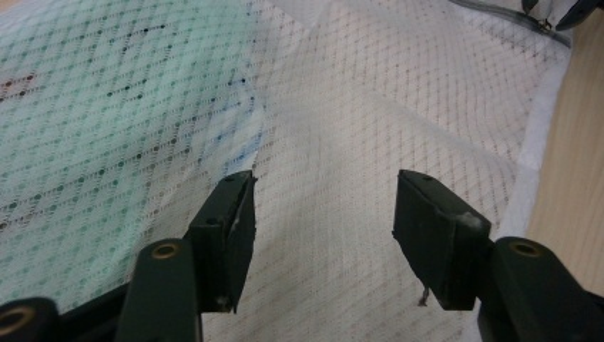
How much further away from here is pixel column 563, row 242 than pixel column 12, row 245?
0.023 meters
Guess how far pixel column 244, row 161 is from the lens.
A: 0.051 meters B: 0.089 meters C: 0.268 meters D: 0.154 meters
D: 0.154 meters
Need depth of pixel column 178, row 187 from the camera.
A: 0.268 meters B: 0.148 meters
B: 0.148 meters
what depth is pixel column 164, row 134 at
A: 0.154 meters B: 0.040 meters C: 0.078 meters
A: 0.154 meters
Tell me how far into the scene pixel column 415, row 285 sits, measured from the camera.
A: 0.137 meters B: 0.092 meters C: 0.202 meters
A: 0.137 meters
Please determine how far apart pixel column 415, row 285 and pixel column 563, row 242 are.
A: 0.022 meters B: 0.082 meters C: 0.034 meters D: 0.053 meters
B: 0.082 meters
